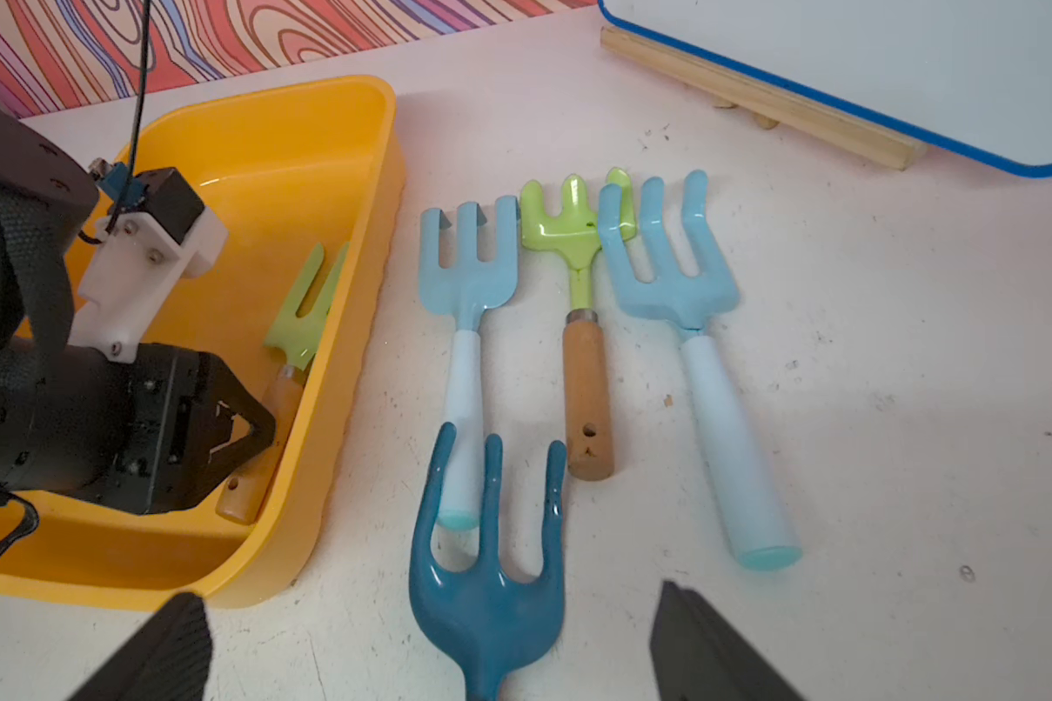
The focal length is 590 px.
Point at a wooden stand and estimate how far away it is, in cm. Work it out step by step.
Location: (777, 107)
Opposite edges: (602, 44), (913, 161)
Size in the image = √((913 − 602)² + (161 − 44)²) = 332 px
Physical size ≈ 21.8 cm
Depth = focal length × physical size / size in the image = 590 × 21.8 / 332 = 38.7 cm
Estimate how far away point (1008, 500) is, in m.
0.24
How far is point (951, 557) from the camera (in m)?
0.24
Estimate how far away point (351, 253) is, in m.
0.34
